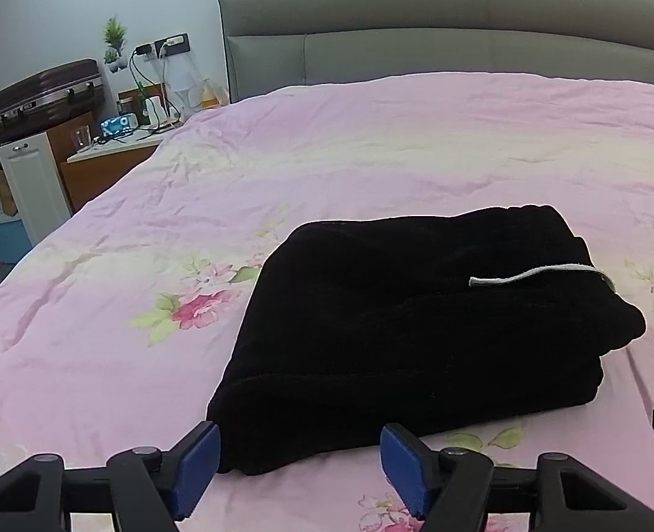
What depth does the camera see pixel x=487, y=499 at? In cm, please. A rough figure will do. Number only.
8

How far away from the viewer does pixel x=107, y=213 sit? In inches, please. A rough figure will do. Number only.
30

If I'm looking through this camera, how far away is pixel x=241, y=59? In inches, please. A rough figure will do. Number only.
61

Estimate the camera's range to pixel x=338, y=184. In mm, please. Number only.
774

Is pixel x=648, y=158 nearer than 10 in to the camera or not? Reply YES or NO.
NO.

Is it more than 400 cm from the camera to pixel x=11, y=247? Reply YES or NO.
NO.

